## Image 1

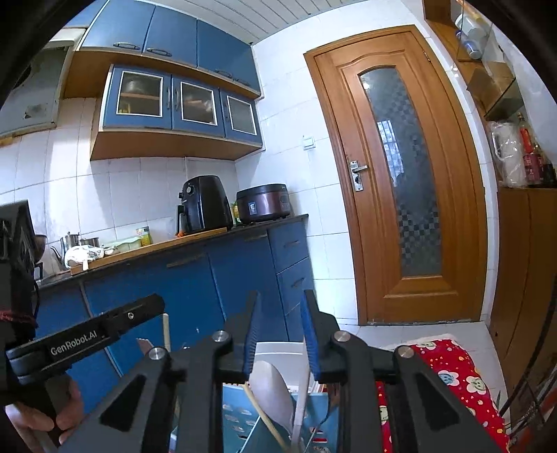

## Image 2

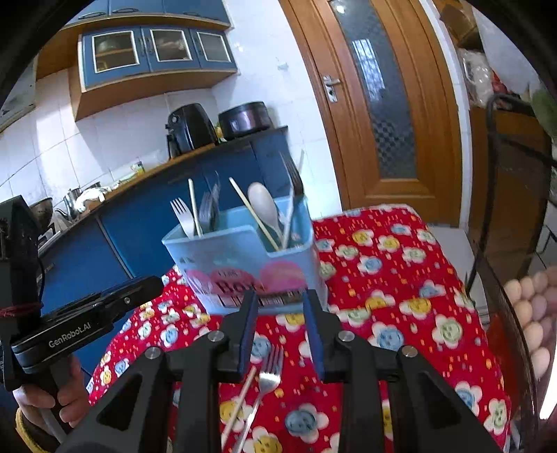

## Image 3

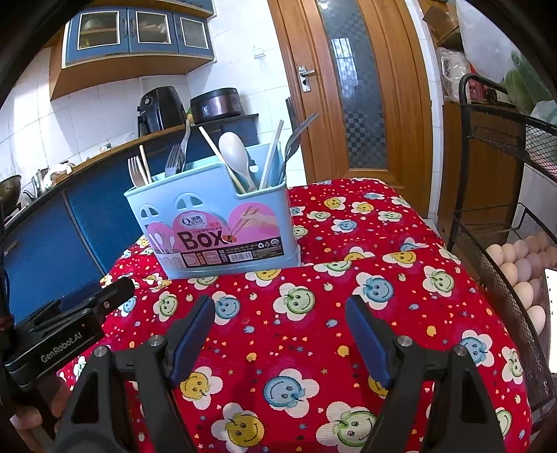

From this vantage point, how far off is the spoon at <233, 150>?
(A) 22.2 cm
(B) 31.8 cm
A
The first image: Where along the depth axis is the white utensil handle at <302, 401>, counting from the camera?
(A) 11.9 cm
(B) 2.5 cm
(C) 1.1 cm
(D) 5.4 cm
A
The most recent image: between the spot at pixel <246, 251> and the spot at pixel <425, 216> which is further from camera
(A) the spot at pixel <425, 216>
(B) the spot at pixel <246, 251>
A
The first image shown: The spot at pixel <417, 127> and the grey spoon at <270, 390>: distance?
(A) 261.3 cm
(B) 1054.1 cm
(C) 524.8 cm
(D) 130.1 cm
D
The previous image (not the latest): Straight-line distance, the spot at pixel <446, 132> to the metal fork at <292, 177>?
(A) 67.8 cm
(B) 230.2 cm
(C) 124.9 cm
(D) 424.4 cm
C
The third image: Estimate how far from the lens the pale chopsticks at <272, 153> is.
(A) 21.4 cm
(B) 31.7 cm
A
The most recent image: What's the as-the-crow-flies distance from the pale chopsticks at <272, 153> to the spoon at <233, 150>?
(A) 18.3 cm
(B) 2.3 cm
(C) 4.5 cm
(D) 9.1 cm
C
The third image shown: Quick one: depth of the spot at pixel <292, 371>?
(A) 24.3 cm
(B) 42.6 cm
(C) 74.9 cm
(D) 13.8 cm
D
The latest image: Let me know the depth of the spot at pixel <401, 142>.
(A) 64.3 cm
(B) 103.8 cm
B
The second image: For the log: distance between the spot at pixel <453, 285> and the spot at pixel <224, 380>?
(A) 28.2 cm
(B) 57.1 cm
A
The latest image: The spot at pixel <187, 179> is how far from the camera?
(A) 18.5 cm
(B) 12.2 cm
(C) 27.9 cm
A
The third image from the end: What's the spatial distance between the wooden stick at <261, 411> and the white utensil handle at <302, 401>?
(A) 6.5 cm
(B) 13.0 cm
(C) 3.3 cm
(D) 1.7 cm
C
